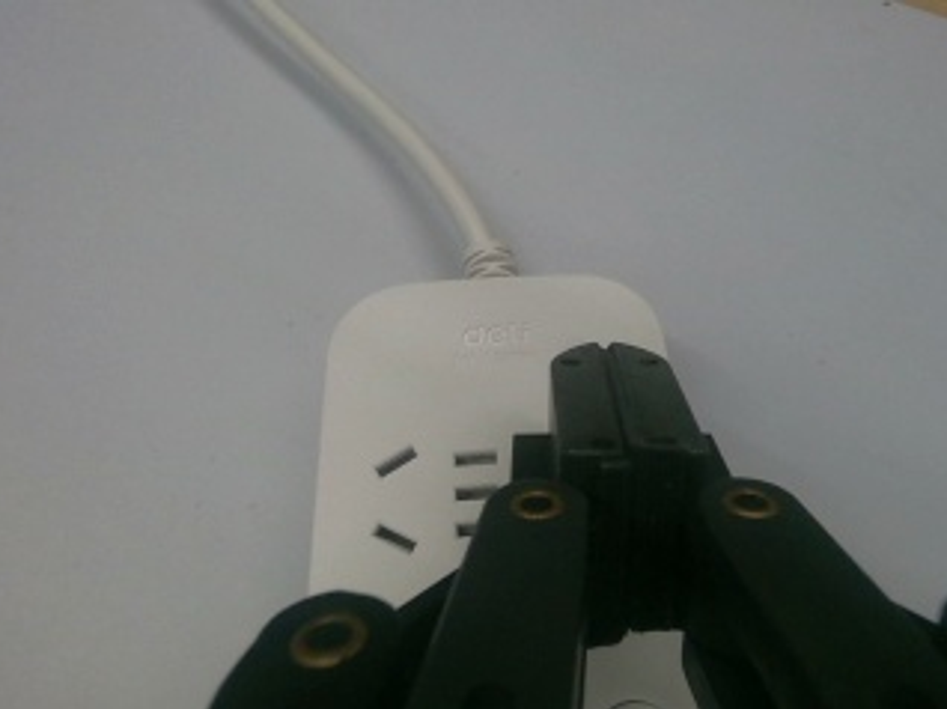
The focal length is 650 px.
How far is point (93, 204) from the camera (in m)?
0.18
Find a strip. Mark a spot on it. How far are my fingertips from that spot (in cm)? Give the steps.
Where the fingertips would meet: at (586, 394), depth ≈ 11.2 cm
Strip: at (403, 403), depth ≈ 12.0 cm
Ahead = object depth - fingertip depth = 12.0 - 11.2 = 0.8 cm
Right of the fingertips ≈ -3.3 cm
Down from the fingertips ≈ 0.2 cm
Distance = √(ahead² + right² + down²) = √(0.8² + (-3.3)² + 0.2²) = 3.4 cm
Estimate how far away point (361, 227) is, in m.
0.18
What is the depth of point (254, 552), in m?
0.14
